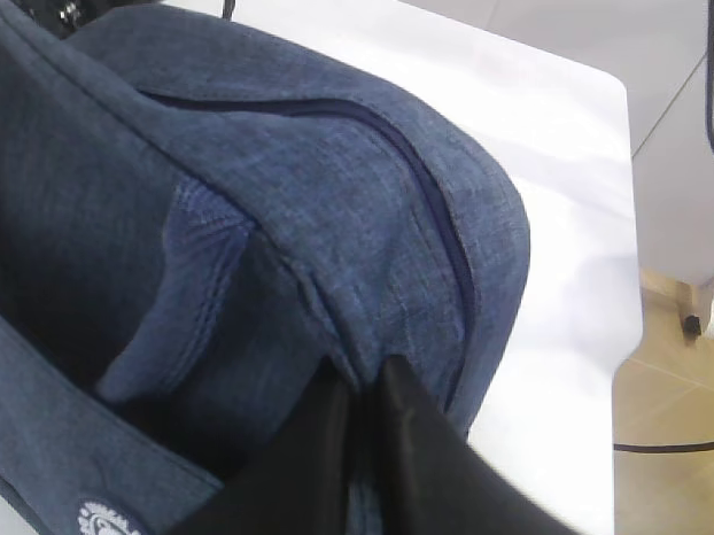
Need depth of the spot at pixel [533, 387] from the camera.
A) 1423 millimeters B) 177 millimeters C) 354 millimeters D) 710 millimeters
C)
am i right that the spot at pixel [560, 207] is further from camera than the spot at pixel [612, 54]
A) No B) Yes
A)
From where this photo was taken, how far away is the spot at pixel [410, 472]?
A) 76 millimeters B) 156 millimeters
A)
